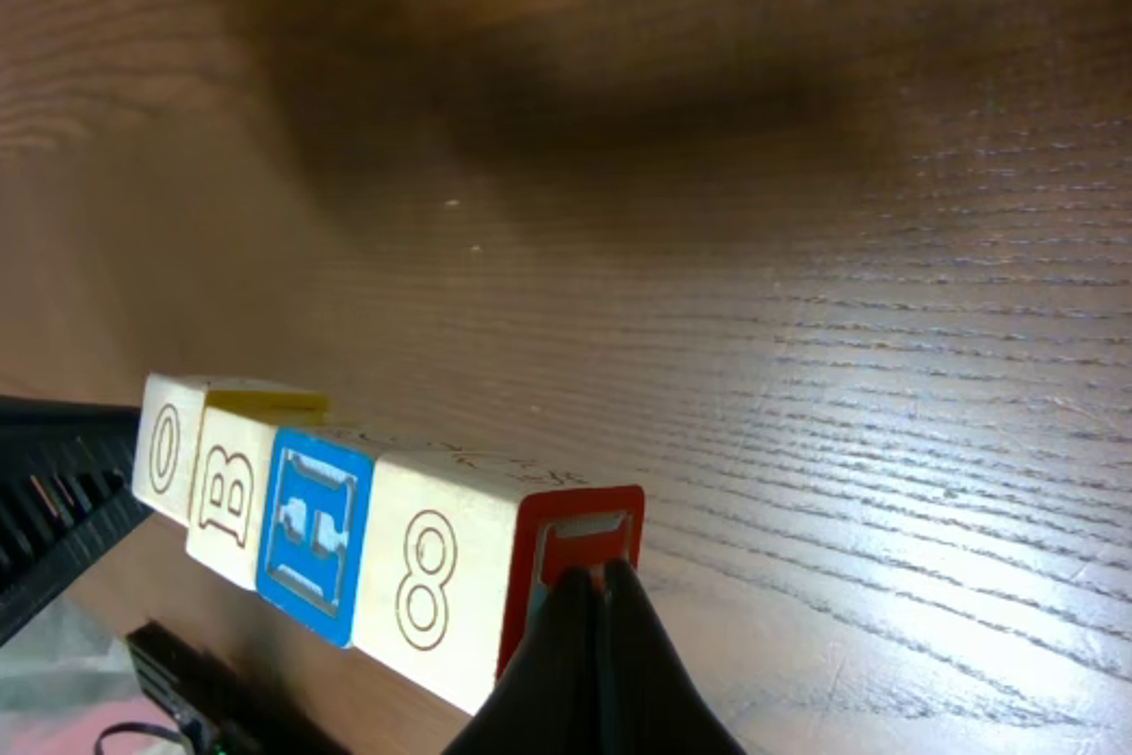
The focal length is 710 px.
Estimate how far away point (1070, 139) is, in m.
0.13
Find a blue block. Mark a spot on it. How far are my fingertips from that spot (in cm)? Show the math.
Where the fingertips would meet: pixel (575, 620), depth ~ 9.5 cm
Blue block: pixel (319, 471), depth ~ 11.5 cm
Forward = object depth - fingertip depth = 11.5 - 9.5 = 2.0 cm
Right of the fingertips ~ -4.2 cm
Down from the fingertips ~ -1.7 cm
Straight-line distance = sqrt(forward**2 + right**2 + down**2) = sqrt(2.0**2 + (-4.2)**2 + (-1.7)**2) = 5.0 cm
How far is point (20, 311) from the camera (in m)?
0.59
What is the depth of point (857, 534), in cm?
18.4
